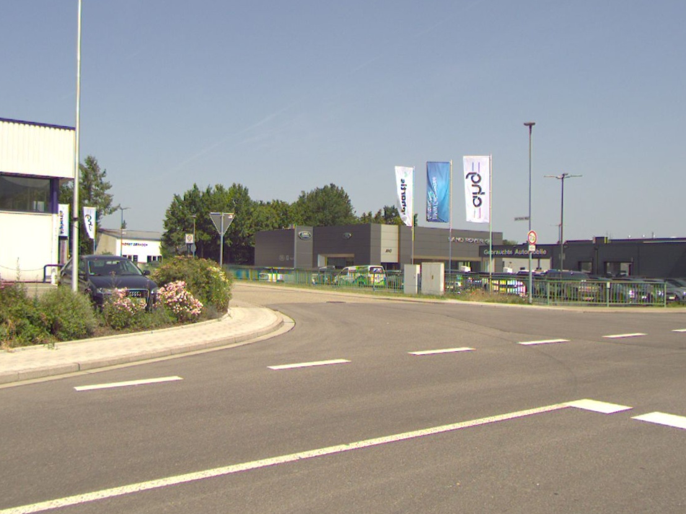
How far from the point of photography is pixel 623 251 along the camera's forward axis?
173ft

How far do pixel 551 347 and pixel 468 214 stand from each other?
80.3 feet

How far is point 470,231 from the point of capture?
78.1 metres

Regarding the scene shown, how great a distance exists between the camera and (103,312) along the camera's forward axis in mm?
11924

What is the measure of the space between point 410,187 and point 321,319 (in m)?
25.8

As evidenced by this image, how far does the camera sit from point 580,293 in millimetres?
31223

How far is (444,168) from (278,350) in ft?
96.2

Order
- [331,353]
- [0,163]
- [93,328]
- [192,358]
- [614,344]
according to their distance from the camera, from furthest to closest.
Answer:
[0,163] > [614,344] > [93,328] > [331,353] > [192,358]

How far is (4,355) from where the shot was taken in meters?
8.60

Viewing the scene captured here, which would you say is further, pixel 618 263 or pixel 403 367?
pixel 618 263

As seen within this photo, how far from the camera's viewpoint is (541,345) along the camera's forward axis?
1185cm

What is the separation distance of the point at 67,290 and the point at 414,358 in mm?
6306

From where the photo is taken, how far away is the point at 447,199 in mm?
38380

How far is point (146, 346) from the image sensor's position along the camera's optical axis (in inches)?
406

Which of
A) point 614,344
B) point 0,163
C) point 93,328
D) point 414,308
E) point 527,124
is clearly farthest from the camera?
point 527,124

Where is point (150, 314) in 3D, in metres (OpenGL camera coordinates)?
(-4.24, -1.22, -13.04)

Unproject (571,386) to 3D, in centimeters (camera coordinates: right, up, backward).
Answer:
(270, -149, -786)

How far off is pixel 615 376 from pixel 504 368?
136 centimetres

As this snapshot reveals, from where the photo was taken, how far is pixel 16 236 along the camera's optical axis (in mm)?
23928

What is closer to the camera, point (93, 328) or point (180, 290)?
point (93, 328)

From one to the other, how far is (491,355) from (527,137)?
62.9 ft

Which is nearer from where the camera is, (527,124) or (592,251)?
(527,124)

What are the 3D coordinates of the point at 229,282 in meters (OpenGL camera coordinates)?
(-3.31, -0.72, -17.47)
